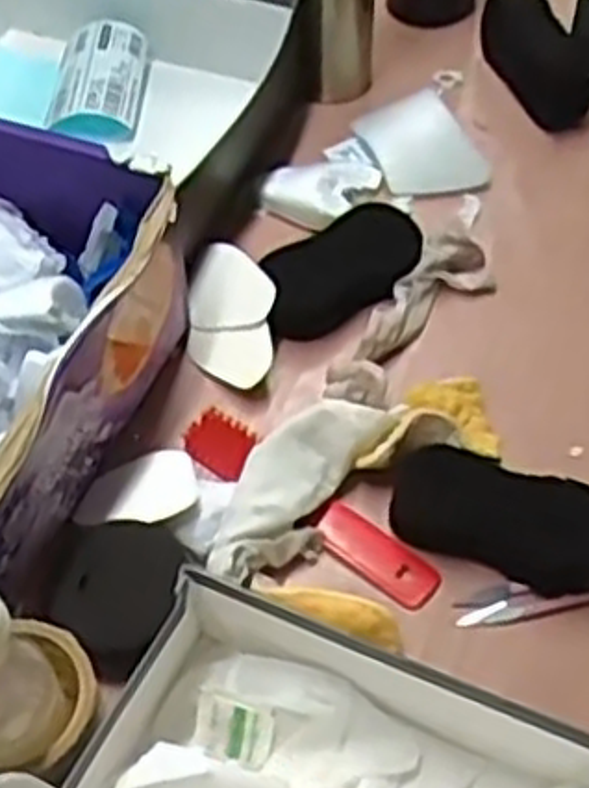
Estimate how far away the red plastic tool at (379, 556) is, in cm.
71.0
